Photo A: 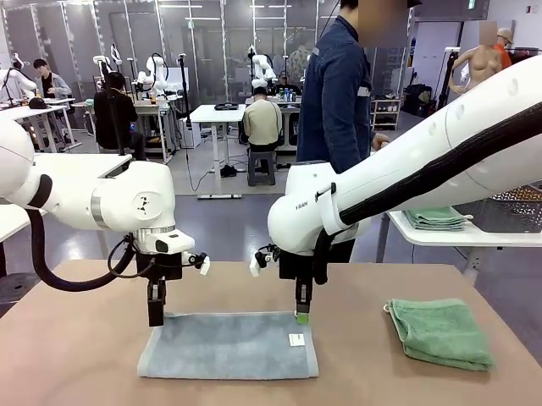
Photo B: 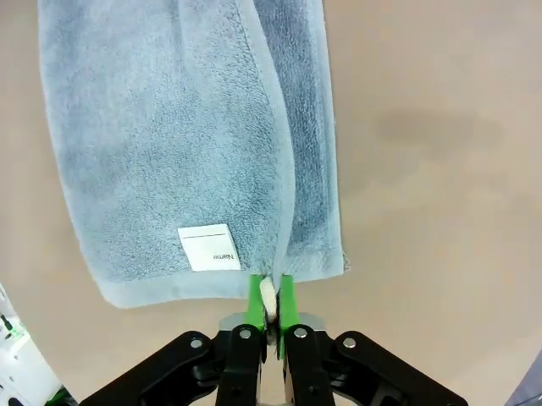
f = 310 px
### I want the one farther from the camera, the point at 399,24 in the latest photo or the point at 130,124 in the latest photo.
Comparing the point at 399,24 in the latest photo with the point at 130,124 in the latest photo, the object at greater depth is the point at 130,124 in the latest photo.

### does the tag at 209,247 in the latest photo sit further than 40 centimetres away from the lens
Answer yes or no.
no

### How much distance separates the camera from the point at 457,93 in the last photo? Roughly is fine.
Judging by eye, the point at 457,93 in the last photo is 14 centimetres from the camera.

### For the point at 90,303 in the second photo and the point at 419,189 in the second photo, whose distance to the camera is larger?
Measured from the camera, the farther of the point at 90,303 in the second photo and the point at 419,189 in the second photo is the point at 90,303 in the second photo.

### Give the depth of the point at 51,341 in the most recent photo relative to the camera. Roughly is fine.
Along the camera's viewing axis, the point at 51,341 in the most recent photo is 25 centimetres out.

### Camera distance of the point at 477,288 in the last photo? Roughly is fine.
The distance between the lens and the point at 477,288 in the last photo is 19 centimetres.

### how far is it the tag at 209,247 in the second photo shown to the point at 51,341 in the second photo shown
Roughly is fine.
The segment joining the tag at 209,247 in the second photo shown and the point at 51,341 in the second photo shown has a length of 25 centimetres.

